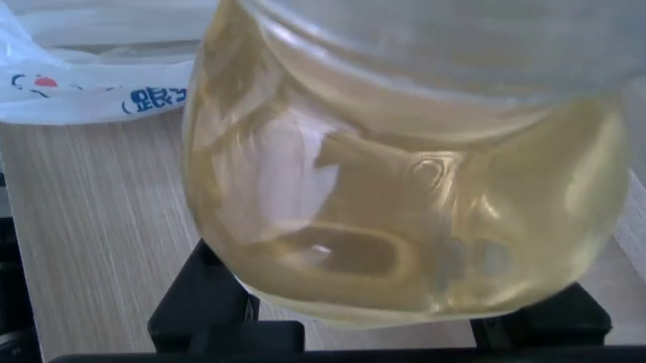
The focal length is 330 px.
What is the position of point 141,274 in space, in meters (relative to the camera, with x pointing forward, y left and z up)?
(0.284, 0.157, -0.082)

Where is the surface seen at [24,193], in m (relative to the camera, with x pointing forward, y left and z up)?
(0.269, 0.246, -0.010)

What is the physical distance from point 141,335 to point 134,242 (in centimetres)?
7.8

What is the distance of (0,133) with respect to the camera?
0.914 feet

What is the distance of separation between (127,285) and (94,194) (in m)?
0.09

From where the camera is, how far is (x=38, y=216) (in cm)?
26.8

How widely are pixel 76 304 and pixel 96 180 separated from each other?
0.344 feet

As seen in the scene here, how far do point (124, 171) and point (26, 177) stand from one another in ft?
0.23

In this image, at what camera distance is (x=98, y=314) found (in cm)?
26.2

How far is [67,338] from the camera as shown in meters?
0.25

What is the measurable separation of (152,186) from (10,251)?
112 millimetres

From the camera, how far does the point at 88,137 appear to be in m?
0.31

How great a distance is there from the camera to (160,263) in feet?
0.96

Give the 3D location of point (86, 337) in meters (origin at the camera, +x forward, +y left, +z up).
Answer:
(0.254, 0.184, -0.122)

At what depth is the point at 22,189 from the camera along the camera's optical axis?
27.0 cm

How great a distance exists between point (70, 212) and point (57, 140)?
0.229ft

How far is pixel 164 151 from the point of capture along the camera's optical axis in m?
0.33

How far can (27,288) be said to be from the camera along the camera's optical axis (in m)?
0.25
